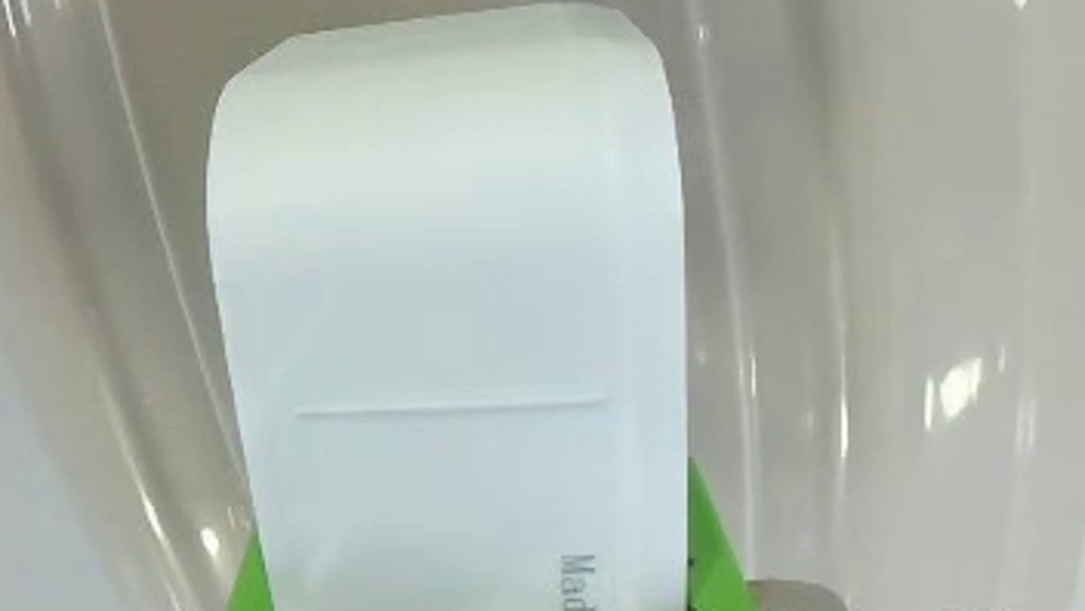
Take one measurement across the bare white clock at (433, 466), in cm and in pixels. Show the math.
Actual span ≈ 4.6 cm
Edge pixels: (249, 482), (685, 446)
Span in pixels = √((685 − 249)² + (482 − 446)²) = 437 px
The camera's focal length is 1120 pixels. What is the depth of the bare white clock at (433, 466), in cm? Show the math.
Distance = focal length × actual span / span in pixels = 1120 × 4.6 / 437 = 11.8 cm
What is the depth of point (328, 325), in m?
0.11
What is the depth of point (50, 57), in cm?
21.3
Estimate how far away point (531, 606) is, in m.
0.12
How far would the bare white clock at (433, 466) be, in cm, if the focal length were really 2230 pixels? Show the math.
Distance = focal length × actual span / span in pixels = 2230 × 4.6 / 437 = 23.5 cm
